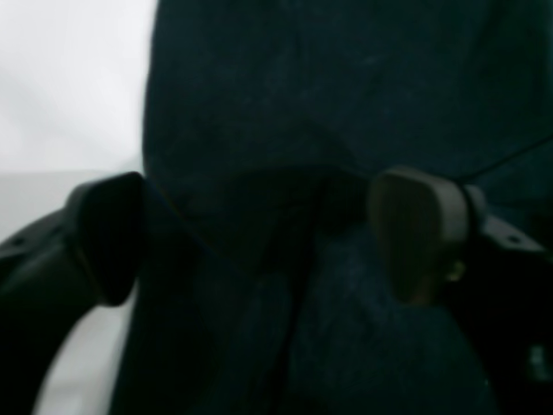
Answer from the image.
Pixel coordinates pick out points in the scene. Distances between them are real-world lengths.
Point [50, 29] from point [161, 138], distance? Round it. Looks like 6 cm.
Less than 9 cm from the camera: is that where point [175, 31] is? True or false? false
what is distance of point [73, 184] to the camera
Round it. It's 12 cm away.
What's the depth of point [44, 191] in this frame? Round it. Depth: 12 cm.
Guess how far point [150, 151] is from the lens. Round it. It's roughly 11 cm from the lens.
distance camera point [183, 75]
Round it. Its depth is about 11 cm.
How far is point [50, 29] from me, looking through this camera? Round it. Point [50, 29] sits about 12 cm away.
